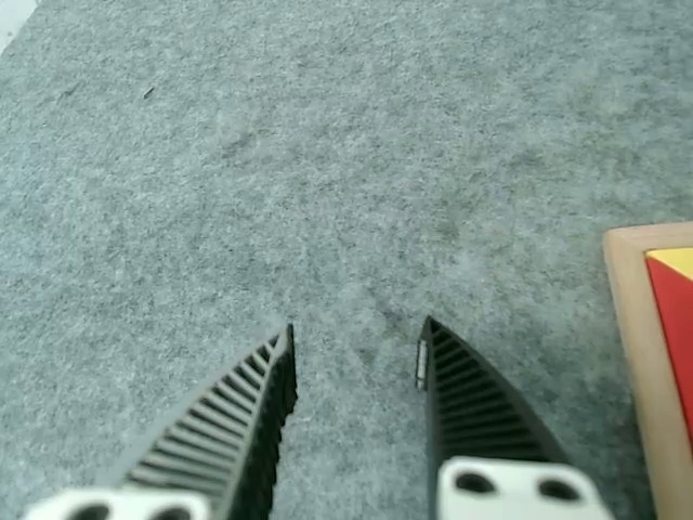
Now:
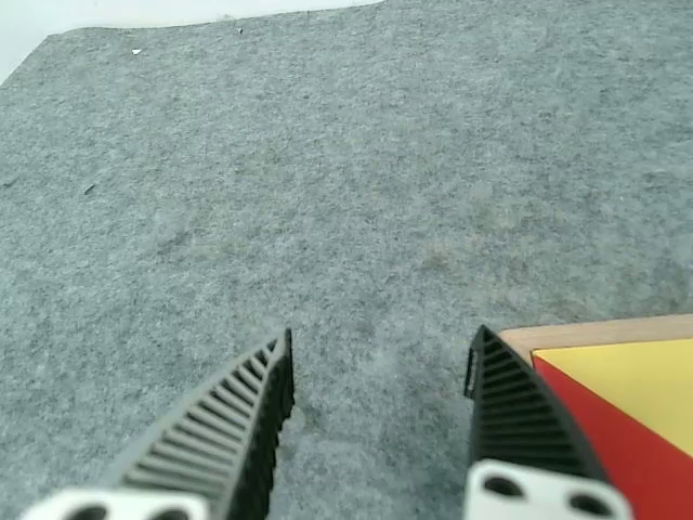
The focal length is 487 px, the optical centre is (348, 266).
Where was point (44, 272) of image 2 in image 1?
[113, 179]
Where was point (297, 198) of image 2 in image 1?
[367, 91]
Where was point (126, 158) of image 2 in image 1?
[182, 58]
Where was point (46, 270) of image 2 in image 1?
[114, 177]
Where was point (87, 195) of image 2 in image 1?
[146, 99]
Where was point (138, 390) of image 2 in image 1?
[213, 294]
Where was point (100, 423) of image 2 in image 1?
[179, 325]
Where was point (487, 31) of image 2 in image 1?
out of view
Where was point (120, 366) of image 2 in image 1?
[194, 271]
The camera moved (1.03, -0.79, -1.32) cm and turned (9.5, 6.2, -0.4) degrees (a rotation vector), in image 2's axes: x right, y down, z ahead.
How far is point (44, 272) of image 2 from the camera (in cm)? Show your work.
Match in image 1: (113, 179)
Lens distortion: small
Without the rotation = (113, 179) rotated by (-9.5, -6.2, 0.4) degrees = (49, 256)
Shift in y = 256 - 272 = -16 px
Pixels from centre = 256 - 266 = -10 px
Depth = (focal length · move down - pixels from centre · move ahead) / shift = (487 · (-0.79) - (-10) · (-1.32)) / (-16) = (-384.73 - 13.2) / (-16) = -397.93 / (-16) = 24.9 cm
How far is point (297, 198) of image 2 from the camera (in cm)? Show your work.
Match in image 1: (367, 91)
Lens distortion: small
Without the rotation = (367, 91) rotated by (-9.5, -6.2, 0.4) degrees = (315, 178)
Shift in y = 178 - 198 = -20 px
Pixels from centre = 178 - 266 = -88 px
Depth = (focal length · move down - pixels from centre · move ahead) / shift = (487 · (-0.79) - (-88) · (-1.32)) / (-20) = (-384.73 - 116.16) / (-20) = -500.89 / (-20) = 25.0 cm
